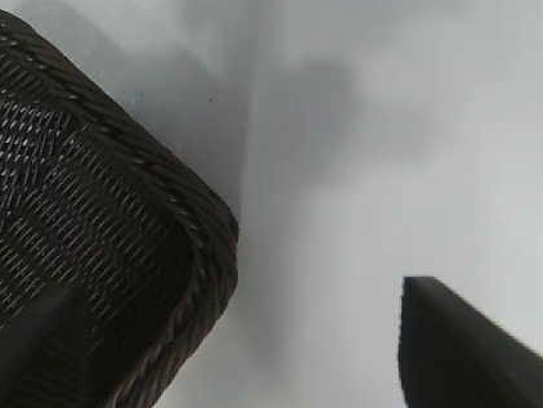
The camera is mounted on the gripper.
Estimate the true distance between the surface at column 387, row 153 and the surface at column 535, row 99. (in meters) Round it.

0.07 m

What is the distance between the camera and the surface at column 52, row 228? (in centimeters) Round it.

40 cm

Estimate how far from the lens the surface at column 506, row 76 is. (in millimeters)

324 mm

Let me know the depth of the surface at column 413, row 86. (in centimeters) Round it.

34 cm

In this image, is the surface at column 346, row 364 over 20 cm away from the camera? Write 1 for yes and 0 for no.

1

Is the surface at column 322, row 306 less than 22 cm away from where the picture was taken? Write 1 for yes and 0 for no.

0

